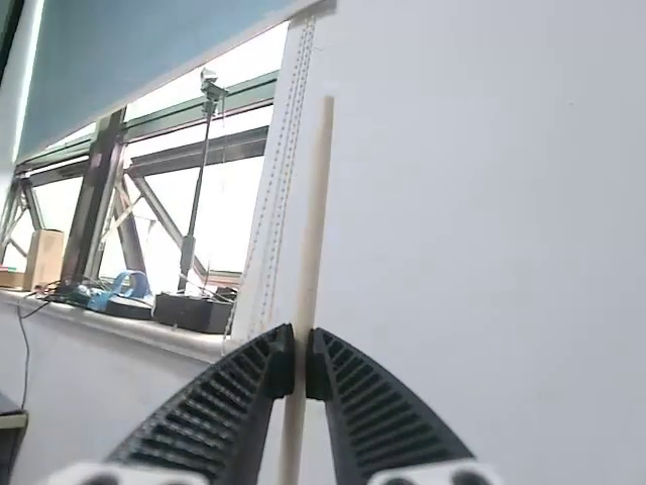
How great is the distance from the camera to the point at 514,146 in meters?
0.442

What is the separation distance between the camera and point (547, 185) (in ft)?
1.371

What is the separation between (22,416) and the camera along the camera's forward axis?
3.335 ft

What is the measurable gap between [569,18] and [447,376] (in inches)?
14.11

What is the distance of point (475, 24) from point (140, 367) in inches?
27.46

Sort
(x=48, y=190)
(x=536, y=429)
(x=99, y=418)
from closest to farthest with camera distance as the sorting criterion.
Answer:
(x=536, y=429) → (x=99, y=418) → (x=48, y=190)

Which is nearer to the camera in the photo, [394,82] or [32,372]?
[394,82]

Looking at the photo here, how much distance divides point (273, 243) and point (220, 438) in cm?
51.3

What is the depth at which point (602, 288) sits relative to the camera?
14.89 inches

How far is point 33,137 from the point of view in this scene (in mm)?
1308

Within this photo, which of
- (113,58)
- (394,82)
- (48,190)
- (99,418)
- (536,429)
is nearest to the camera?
(536,429)

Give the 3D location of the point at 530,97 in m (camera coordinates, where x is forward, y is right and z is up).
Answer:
(0.442, 0.204, 0.135)

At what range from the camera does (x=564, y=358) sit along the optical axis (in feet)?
1.264

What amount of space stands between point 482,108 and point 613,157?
13.0 centimetres

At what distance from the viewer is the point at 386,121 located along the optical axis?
0.539 m

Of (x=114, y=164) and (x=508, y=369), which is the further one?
(x=114, y=164)

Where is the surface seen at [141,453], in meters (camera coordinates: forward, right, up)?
(0.077, -0.030, -0.036)

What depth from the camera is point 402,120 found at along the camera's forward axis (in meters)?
0.525

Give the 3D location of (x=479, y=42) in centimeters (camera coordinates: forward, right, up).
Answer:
(48.5, 17.1, 20.5)

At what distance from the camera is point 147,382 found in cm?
74.7

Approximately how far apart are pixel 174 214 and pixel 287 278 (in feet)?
1.866

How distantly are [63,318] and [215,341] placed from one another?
50.4 cm
